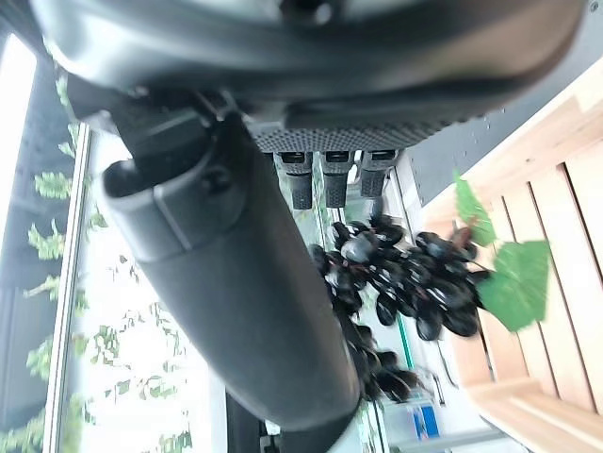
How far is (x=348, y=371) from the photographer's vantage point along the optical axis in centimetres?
10.4

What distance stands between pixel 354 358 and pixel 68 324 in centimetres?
115.6

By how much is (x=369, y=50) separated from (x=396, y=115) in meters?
0.018

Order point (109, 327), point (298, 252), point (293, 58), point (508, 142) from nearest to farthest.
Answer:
point (293, 58) → point (298, 252) → point (508, 142) → point (109, 327)

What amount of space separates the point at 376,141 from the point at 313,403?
88 mm

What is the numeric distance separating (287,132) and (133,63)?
0.046 metres

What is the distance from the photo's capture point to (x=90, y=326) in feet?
3.155

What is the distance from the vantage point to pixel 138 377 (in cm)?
93.0

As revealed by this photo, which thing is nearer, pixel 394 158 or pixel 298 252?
pixel 298 252

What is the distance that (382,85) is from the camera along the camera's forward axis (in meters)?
0.055

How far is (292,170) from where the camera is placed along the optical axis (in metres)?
0.155

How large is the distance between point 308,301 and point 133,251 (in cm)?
4.7

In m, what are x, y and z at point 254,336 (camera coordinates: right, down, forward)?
(-0.012, 0.028, 0.077)

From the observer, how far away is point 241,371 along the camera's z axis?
80 mm

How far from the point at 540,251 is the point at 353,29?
235 mm

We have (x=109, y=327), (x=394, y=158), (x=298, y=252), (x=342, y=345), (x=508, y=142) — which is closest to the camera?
(x=298, y=252)

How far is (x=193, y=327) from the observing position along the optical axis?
2.87 inches

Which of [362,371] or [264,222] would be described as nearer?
[264,222]

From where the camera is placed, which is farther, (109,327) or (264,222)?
(109,327)

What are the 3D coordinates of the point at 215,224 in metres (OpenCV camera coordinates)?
(-0.018, -0.002, 0.061)

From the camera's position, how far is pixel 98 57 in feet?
0.149

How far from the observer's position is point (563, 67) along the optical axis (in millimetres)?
353

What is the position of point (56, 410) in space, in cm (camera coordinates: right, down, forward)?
(-78.4, 57.0, 89.7)
